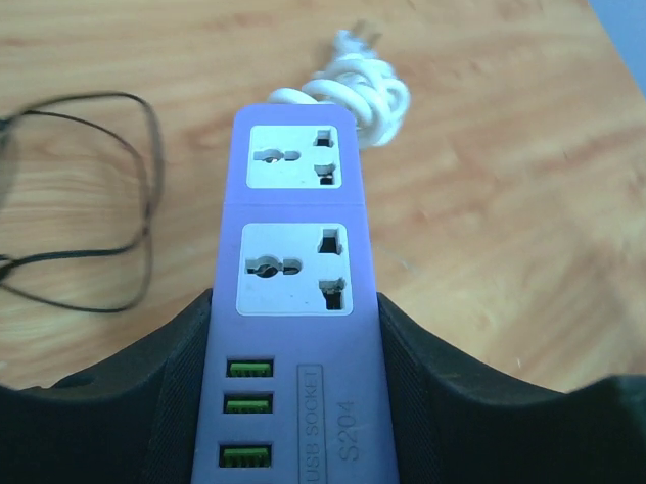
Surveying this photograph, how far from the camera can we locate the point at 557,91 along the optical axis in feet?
1.541

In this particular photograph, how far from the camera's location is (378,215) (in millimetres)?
317

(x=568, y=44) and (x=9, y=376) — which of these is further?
(x=568, y=44)

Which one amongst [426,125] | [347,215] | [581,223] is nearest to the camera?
[347,215]

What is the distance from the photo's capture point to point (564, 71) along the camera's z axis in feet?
1.601

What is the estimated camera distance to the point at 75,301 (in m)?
0.216

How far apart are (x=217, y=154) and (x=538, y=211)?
0.927ft

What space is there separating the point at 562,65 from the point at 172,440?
54.7 cm

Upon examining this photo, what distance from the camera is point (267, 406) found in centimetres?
11.3

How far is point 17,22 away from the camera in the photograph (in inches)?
9.65

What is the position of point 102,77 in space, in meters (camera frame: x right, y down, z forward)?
(-0.133, -0.099, 0.258)

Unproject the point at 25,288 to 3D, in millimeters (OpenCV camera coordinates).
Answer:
(-147, 23, 208)

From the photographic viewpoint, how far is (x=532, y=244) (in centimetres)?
37.9

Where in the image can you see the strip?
(293, 253)

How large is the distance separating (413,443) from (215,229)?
0.191 m

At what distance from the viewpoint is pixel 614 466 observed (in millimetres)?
40

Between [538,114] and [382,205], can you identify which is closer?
[382,205]

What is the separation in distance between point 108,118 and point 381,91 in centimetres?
16.4
